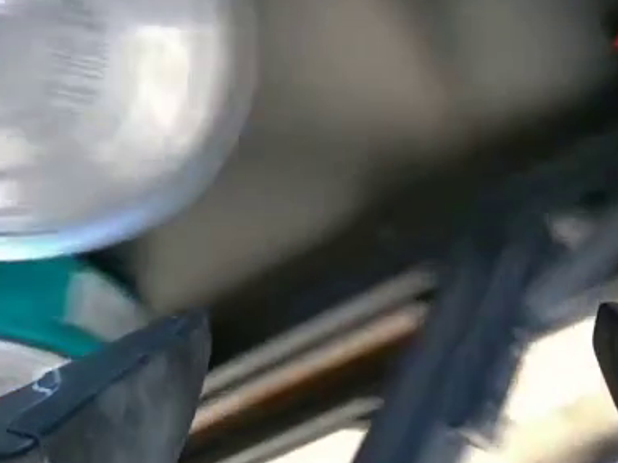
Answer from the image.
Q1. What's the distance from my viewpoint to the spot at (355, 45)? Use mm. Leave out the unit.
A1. 127

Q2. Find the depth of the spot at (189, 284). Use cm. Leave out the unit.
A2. 18

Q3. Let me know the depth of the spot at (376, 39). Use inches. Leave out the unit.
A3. 5

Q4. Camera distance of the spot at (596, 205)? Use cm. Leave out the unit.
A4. 14

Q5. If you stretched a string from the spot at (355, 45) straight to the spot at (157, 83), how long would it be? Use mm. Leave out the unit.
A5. 48

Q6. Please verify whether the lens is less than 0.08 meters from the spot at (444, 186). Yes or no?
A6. No

